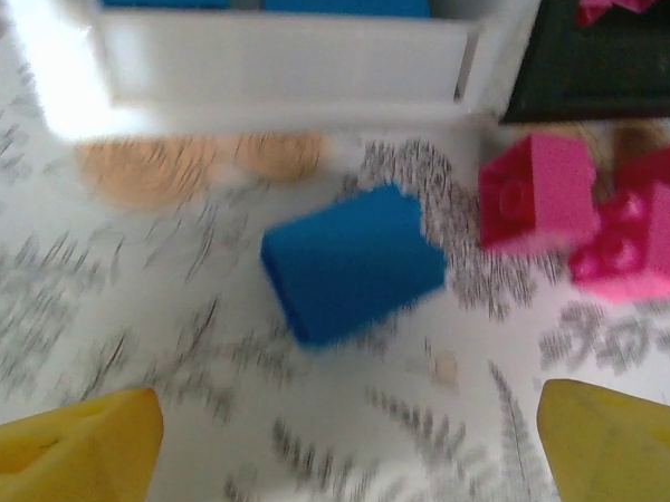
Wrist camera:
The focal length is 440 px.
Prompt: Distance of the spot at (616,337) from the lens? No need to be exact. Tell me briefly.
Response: About 15 cm.

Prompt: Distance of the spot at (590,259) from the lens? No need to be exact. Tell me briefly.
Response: About 14 cm.

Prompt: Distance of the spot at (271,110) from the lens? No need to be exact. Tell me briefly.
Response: About 11 cm.

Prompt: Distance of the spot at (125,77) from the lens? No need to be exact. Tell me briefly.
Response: About 10 cm.

